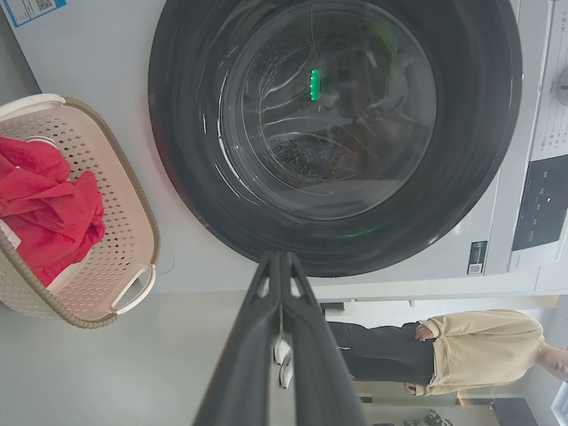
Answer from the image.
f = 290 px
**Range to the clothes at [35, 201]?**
It's about 36.1 centimeters away.

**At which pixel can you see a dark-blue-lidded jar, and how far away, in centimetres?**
I can't tell, because I don't see any dark-blue-lidded jar.

